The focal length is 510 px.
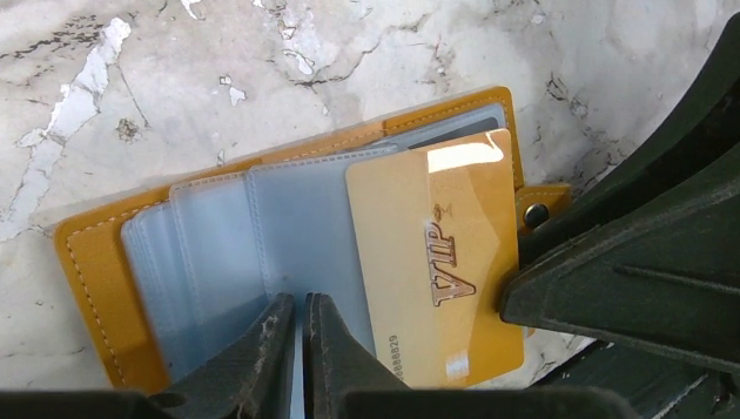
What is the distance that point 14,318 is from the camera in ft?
0.373

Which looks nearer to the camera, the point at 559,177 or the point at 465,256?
the point at 465,256

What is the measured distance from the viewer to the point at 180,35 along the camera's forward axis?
130mm

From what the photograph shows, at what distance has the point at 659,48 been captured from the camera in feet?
0.830

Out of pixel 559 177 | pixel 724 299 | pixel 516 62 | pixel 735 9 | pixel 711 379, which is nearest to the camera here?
pixel 724 299

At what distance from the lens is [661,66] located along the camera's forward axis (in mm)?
256

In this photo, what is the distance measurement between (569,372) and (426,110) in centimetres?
14.9

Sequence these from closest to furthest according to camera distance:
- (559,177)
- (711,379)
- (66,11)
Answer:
(66,11) → (559,177) → (711,379)

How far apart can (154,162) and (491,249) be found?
10.4cm

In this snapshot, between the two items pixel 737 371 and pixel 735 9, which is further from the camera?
pixel 735 9

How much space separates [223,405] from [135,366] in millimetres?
75

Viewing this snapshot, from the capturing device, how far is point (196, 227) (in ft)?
0.429

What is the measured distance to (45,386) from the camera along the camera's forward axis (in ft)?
0.390

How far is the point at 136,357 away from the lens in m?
0.128

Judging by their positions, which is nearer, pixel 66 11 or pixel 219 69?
pixel 66 11

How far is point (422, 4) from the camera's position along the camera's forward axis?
0.172m

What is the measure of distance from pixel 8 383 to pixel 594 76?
23.7 cm

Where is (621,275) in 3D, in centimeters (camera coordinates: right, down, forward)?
(7.5, 2.0, 15.7)

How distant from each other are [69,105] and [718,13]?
304mm

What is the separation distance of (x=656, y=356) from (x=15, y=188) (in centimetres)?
30.3

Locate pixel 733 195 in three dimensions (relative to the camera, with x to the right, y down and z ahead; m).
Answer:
(0.095, -0.003, 0.142)

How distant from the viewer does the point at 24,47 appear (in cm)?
11.0

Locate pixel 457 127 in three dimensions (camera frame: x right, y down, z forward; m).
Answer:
(0.029, -0.027, 0.177)
